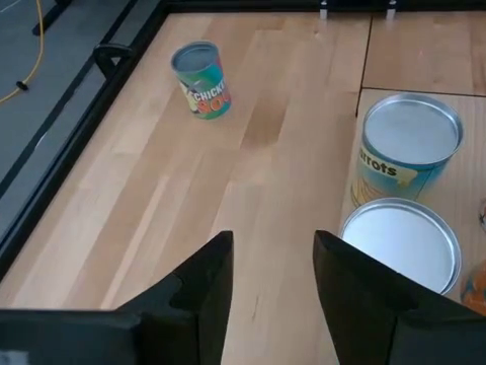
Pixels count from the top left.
What planar nudge makes the fingers point straight at the soup can at (413, 130), in cm? Right by 11.9 cm; up by 1.1 cm.
Relative to the gripper, is the silver-topped can at (393, 228) on the left? No.
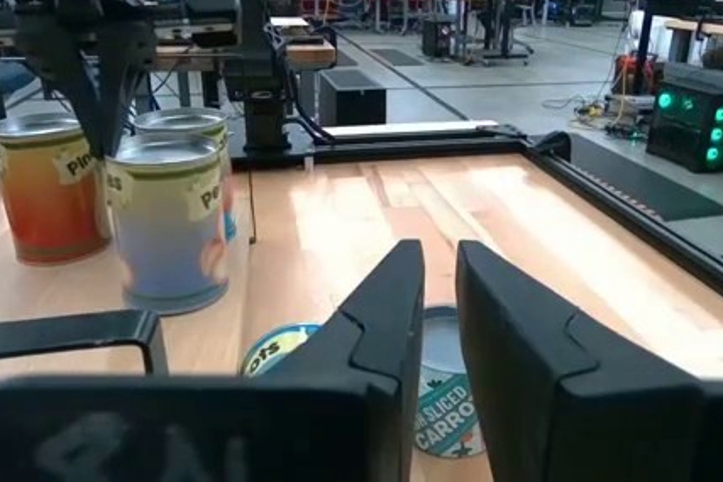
Relative to the gripper, is the can at (46, 166) on the left? Yes.
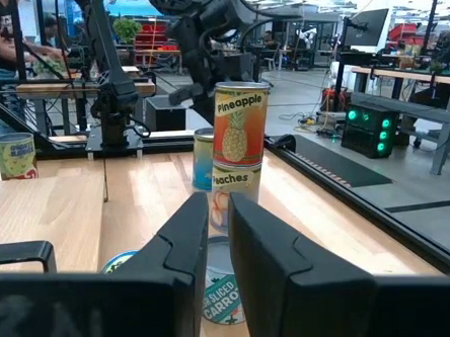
Relative to the gripper, is the can at (223, 312) on the left? No.
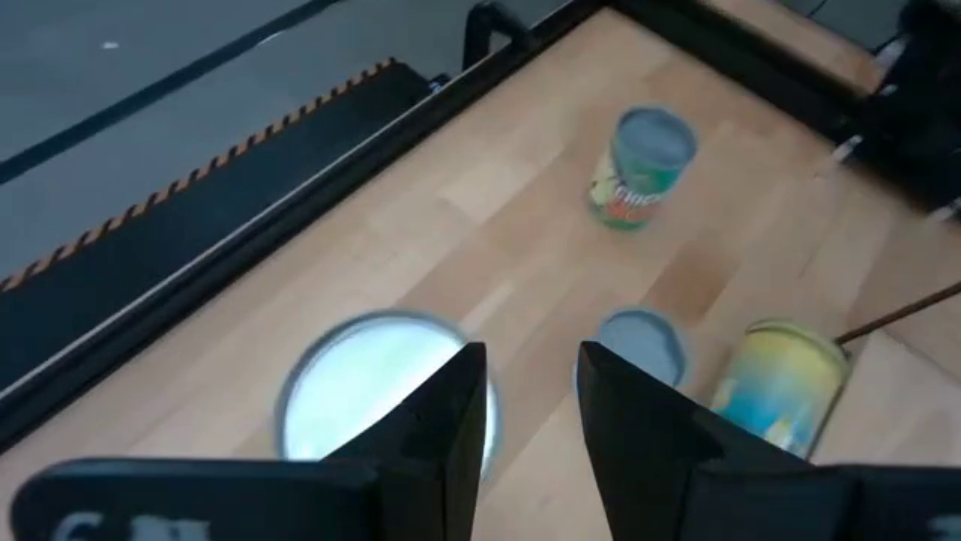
Relative to the gripper, is the silver-topped can at (652, 149) on the left? No.
